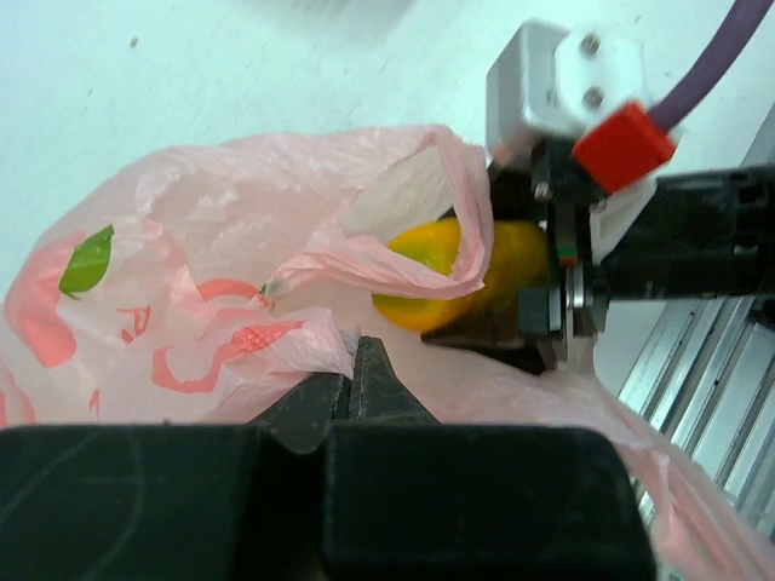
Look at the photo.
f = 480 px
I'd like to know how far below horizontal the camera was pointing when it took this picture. 82°
